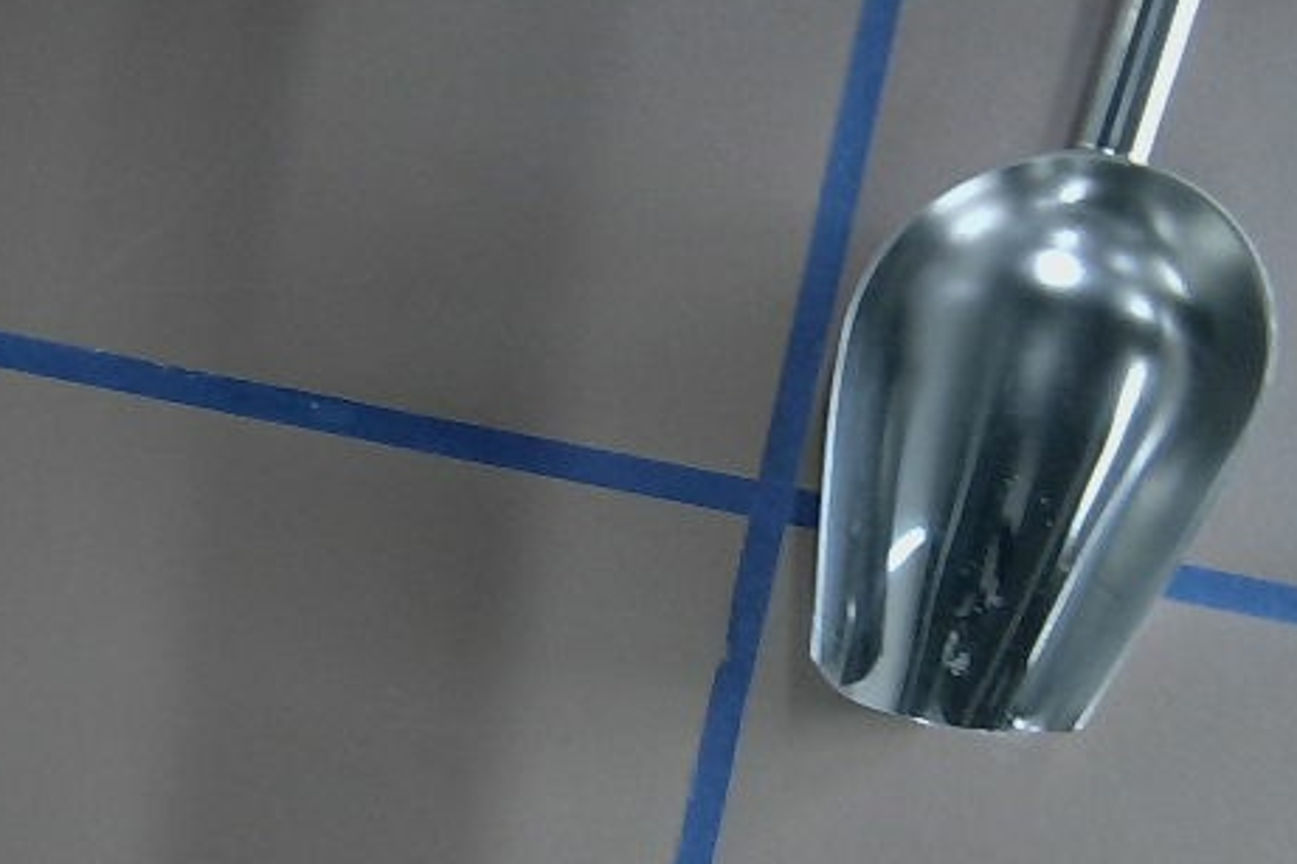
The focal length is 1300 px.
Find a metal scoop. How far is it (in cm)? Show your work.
Location: (1056, 356)
Edge pixels: (939, 199), (1270, 355)
Size in the image = √((1270 - 939)² + (355 - 199)²) = 366 px
Physical size ≈ 8.4 cm
Depth = focal length × physical size / size in the image = 1300 × 8.4 / 366 = 29.8 cm
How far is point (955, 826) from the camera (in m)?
0.35
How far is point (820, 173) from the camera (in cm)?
34.7
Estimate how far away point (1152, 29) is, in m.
0.29
